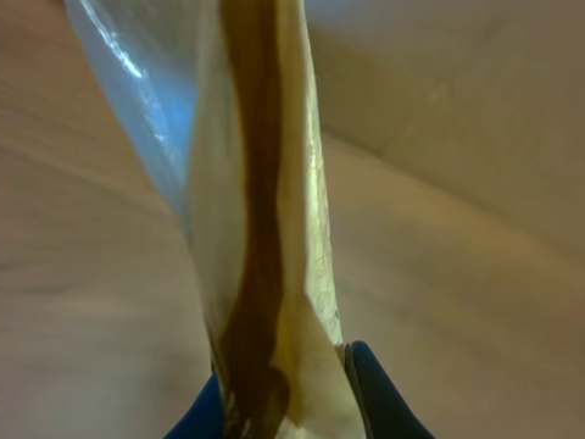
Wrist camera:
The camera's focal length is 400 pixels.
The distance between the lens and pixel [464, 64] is 325 mm.
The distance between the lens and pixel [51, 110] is 385 mm.
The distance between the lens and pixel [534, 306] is 436 mm.
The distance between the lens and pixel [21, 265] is 333 mm.
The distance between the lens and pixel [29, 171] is 360 mm.
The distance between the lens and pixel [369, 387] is 71 mm.
